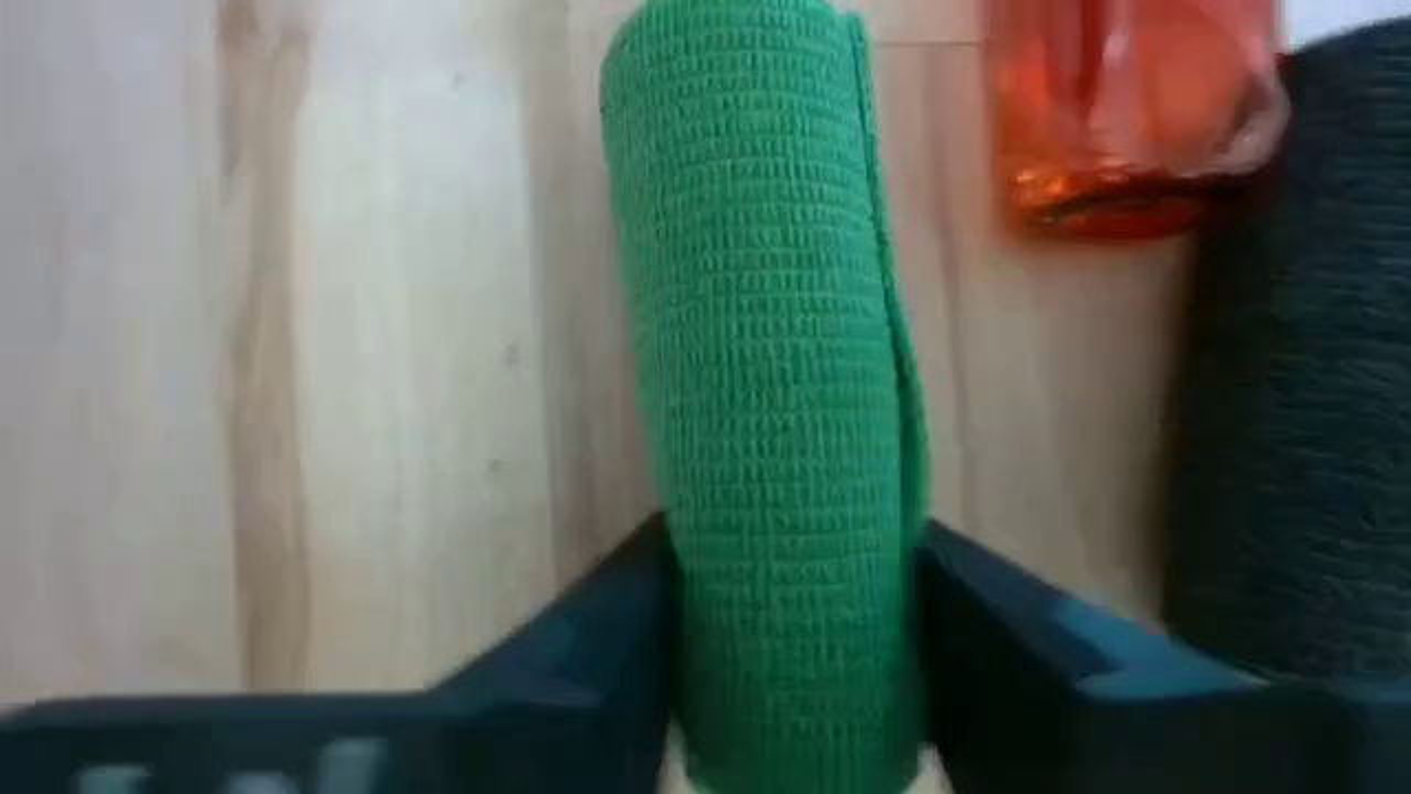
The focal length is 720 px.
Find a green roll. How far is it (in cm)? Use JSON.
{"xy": [777, 362], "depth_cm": 8.2}
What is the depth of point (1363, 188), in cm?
11.0
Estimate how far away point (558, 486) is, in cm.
11.5
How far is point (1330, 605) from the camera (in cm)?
10.1
